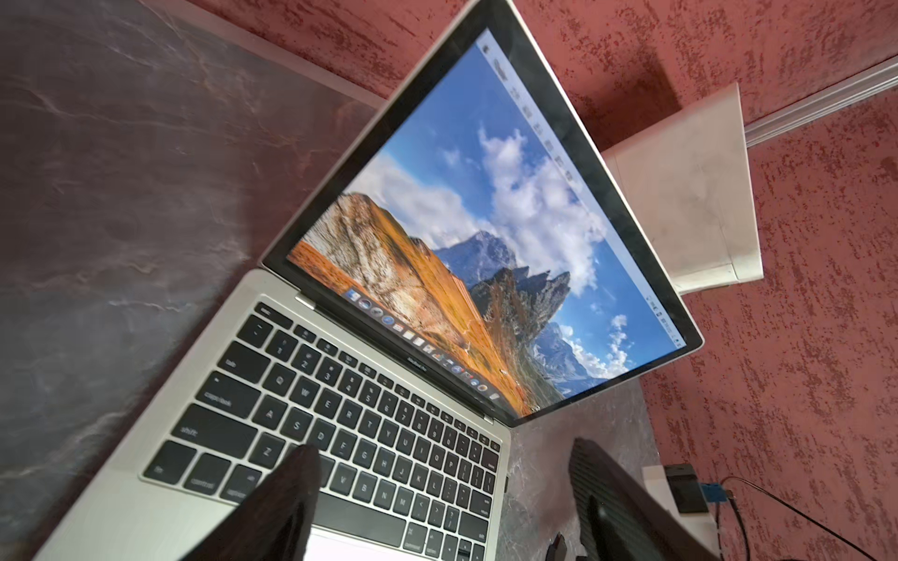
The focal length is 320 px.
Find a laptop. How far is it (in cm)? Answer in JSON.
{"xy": [459, 293], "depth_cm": 24.0}
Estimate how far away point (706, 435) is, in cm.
69.0
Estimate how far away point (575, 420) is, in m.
0.49
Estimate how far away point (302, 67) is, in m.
0.30
